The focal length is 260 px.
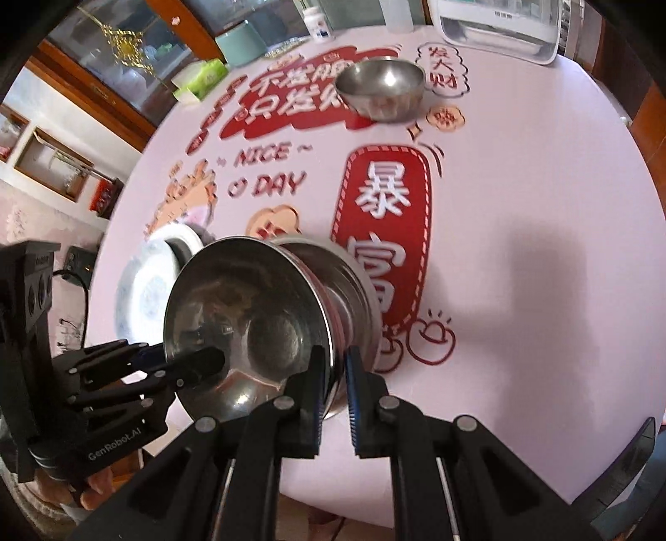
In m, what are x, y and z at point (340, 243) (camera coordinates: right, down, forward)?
(0.006, -0.042, 0.246)

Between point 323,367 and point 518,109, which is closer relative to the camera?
point 323,367

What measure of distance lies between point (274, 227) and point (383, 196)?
124 mm

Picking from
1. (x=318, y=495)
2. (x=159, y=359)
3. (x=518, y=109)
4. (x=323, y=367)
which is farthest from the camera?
(x=518, y=109)

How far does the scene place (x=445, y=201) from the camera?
0.22 meters

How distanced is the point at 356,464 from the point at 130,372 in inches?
8.04

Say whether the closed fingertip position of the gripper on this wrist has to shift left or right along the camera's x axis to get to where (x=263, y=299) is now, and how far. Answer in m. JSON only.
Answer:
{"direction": "left", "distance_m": 0.047}

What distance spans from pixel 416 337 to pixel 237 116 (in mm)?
466

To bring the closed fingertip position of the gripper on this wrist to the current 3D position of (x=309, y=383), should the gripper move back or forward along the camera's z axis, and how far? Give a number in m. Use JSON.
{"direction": "back", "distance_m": 0.038}

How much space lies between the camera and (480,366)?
0.18 meters

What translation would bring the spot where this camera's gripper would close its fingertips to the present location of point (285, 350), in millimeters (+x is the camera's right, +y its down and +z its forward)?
(-34, 7, 36)

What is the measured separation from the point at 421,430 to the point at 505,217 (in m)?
0.23

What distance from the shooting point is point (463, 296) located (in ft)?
0.66

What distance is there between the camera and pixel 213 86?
1.513 feet

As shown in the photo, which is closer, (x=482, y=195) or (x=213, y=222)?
(x=482, y=195)

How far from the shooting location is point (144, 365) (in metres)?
0.13

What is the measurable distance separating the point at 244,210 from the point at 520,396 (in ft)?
1.19

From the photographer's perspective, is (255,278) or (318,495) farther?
(318,495)

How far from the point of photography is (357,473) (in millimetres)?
189

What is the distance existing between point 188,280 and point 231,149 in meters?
0.30

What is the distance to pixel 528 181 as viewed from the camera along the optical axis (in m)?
0.20

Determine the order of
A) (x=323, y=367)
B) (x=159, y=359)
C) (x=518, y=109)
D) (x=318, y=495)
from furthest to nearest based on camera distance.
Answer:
(x=518, y=109)
(x=318, y=495)
(x=159, y=359)
(x=323, y=367)

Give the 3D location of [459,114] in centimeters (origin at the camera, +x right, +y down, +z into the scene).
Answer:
(16.1, -22.0, 24.0)

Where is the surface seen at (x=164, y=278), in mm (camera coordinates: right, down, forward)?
(-235, -12, 296)

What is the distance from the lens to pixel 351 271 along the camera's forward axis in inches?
7.06

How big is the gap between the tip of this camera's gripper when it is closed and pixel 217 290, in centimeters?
8.8

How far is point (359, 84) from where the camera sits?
0.24 meters
